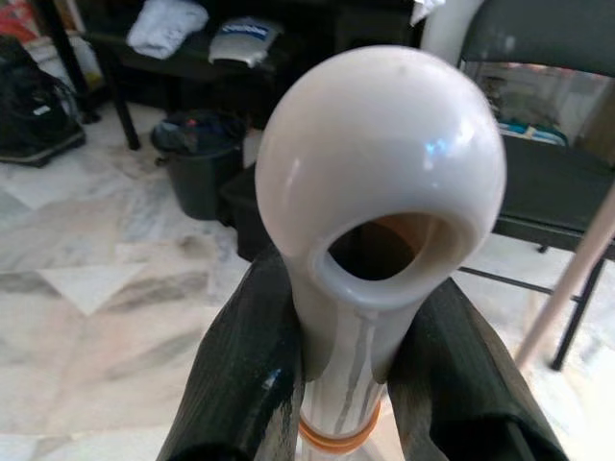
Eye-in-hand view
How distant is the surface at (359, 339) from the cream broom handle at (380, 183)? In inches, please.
~1.0 in.
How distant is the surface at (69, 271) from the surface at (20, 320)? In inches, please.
~6.5 in.
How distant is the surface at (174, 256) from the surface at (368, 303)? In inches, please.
~45.2 in.
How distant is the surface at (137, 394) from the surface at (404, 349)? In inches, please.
~37.5 in.
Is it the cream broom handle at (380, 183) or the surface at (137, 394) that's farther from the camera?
The surface at (137, 394).
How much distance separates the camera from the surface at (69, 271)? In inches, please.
~42.6 in.
